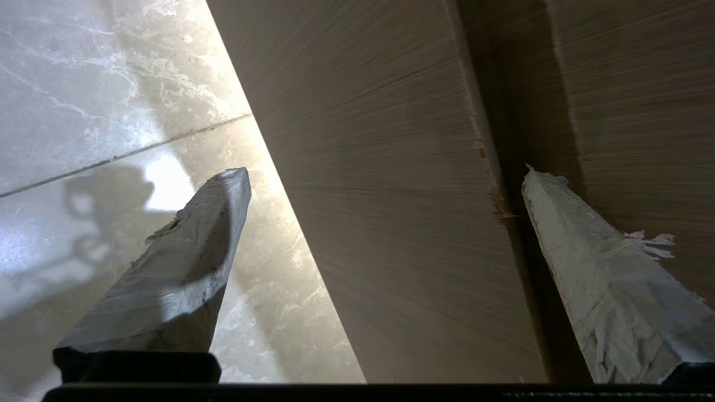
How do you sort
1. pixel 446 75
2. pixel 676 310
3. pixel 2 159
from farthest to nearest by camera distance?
1. pixel 2 159
2. pixel 446 75
3. pixel 676 310

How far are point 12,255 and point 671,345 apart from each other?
1.880 feet

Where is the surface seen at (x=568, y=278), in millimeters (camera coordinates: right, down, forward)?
(54, 20, 92)

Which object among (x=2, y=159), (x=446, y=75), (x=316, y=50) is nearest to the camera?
(x=446, y=75)

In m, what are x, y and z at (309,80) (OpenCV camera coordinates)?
(-0.029, -0.070, 0.208)

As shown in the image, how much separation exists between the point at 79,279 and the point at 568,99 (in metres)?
0.54

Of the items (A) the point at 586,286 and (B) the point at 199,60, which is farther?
(B) the point at 199,60

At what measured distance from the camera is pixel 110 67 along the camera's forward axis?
1.467 ft

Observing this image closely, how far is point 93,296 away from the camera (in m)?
0.45

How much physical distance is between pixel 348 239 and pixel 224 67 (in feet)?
1.26

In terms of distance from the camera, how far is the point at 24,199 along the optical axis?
0.41 m

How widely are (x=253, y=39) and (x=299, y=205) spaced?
0.449 ft

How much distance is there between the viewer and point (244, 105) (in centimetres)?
52.8

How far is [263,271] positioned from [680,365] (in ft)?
1.76

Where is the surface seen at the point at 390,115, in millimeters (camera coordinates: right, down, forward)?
(14, -39, 162)

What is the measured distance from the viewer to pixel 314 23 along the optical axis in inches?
7.15

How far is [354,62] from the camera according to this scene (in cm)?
16.7

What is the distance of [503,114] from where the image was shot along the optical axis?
128 mm

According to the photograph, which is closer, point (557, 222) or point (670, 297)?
point (670, 297)

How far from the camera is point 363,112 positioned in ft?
0.58

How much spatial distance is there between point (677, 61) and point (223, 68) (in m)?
0.53

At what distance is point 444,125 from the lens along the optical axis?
142 mm

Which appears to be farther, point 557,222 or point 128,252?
point 128,252
